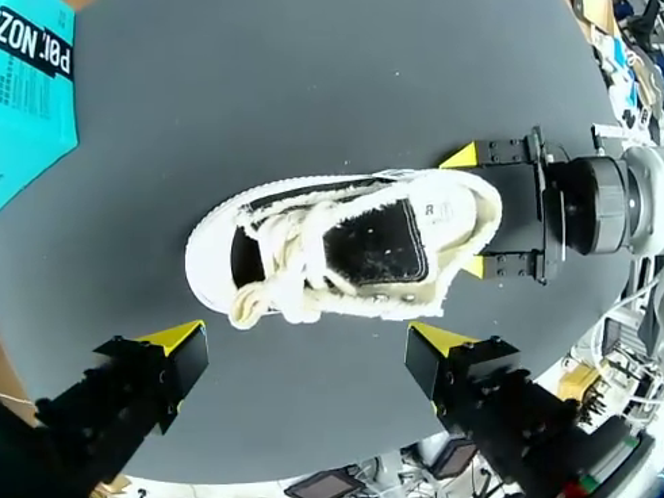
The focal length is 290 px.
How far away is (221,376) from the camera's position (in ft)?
0.836

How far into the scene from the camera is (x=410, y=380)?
283 mm

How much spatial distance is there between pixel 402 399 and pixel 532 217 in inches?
10.06

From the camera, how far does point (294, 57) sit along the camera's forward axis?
216 millimetres

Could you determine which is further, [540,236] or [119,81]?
[540,236]

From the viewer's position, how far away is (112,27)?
17.5 cm

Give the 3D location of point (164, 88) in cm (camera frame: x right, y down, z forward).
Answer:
(-15.6, -14.9, 20.3)

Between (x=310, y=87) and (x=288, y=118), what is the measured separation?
3.6cm

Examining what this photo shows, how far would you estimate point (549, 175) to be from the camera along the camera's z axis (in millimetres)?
186

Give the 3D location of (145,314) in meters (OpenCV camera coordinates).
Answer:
(-0.183, 0.070, 0.235)

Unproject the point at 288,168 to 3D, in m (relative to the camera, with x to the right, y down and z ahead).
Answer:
(-0.036, -0.068, 0.232)

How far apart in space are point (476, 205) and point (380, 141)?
0.103 meters

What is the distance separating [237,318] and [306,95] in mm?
191

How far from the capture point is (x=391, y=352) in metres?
0.272

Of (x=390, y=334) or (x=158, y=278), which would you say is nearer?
(x=158, y=278)

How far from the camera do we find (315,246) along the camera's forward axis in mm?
152

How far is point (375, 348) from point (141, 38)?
1.332ft

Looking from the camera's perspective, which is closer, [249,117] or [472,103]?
[249,117]

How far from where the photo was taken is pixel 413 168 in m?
0.246

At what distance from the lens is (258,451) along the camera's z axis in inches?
10.91

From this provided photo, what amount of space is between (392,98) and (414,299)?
0.183m
